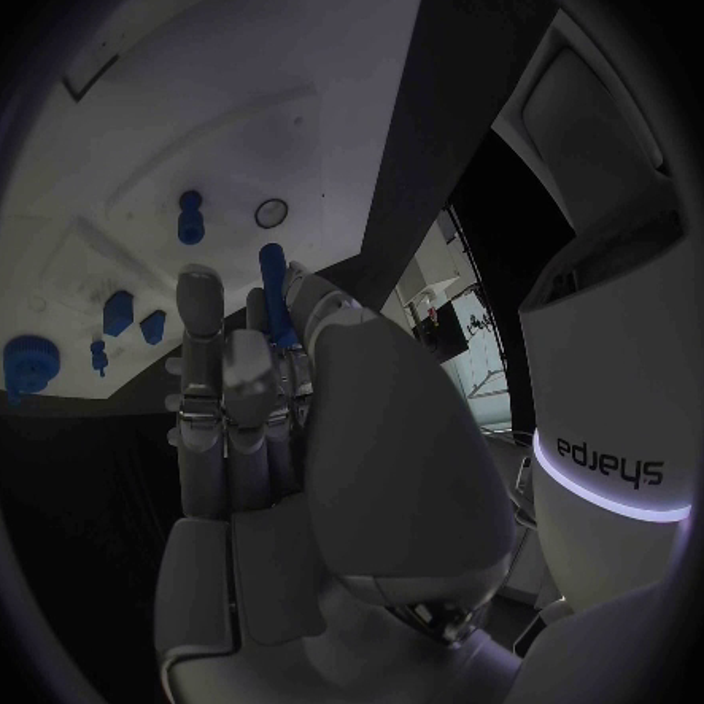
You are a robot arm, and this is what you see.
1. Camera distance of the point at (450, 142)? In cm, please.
It's roughly 13.4 centimeters from the lens.
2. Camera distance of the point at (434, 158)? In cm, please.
It's roughly 14.7 centimeters from the lens.
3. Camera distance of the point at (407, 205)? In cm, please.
It's roughly 19.6 centimeters from the lens.
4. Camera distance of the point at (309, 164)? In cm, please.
It's roughly 10.5 centimeters from the lens.
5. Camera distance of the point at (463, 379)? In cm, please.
It's roughly 384.3 centimeters from the lens.
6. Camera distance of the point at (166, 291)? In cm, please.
It's roughly 12.3 centimeters from the lens.
